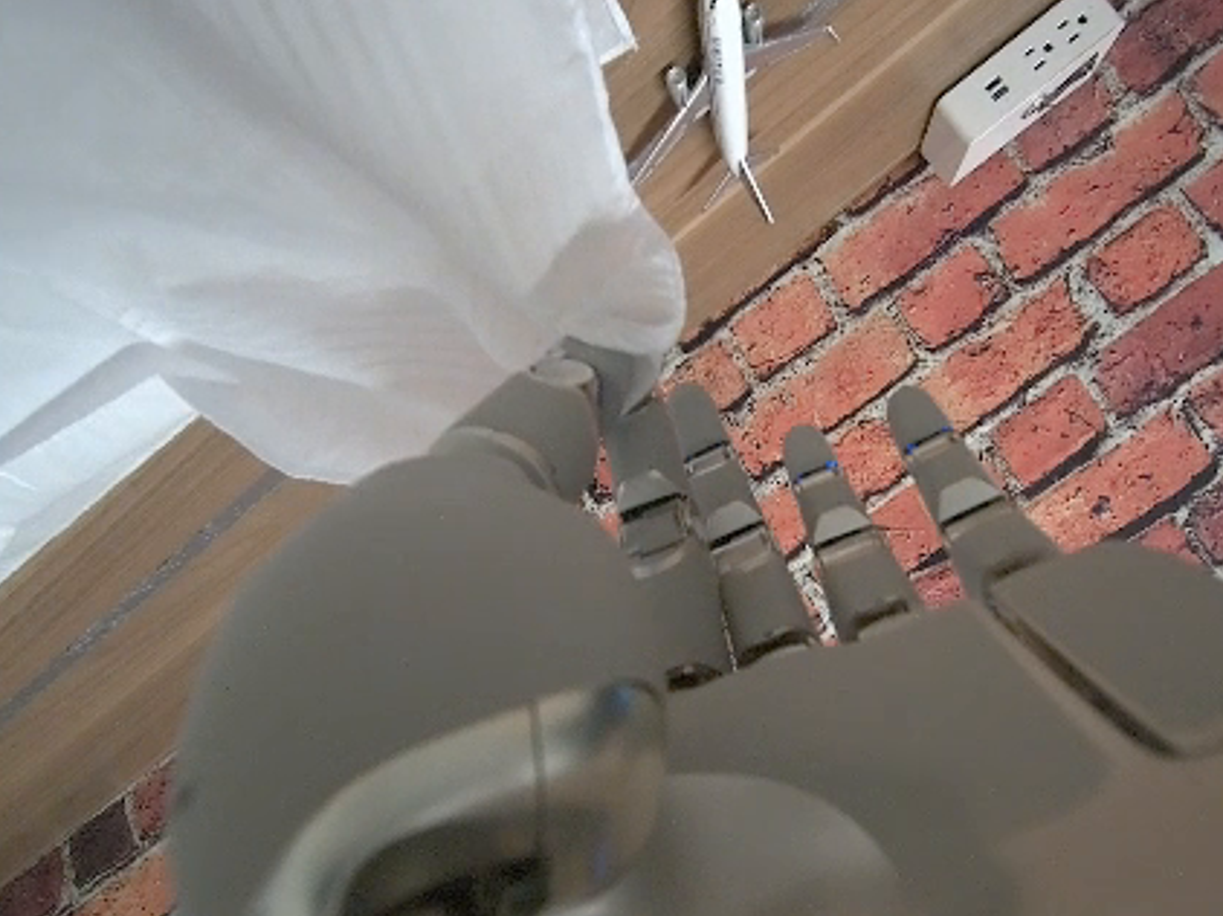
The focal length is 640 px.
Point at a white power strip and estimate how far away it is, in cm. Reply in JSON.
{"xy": [1041, 65], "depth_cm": 50.0}
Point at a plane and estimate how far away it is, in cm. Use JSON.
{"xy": [702, 91], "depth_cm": 30.4}
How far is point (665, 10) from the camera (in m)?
0.268
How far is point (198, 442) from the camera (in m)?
0.308
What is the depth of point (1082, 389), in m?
0.563
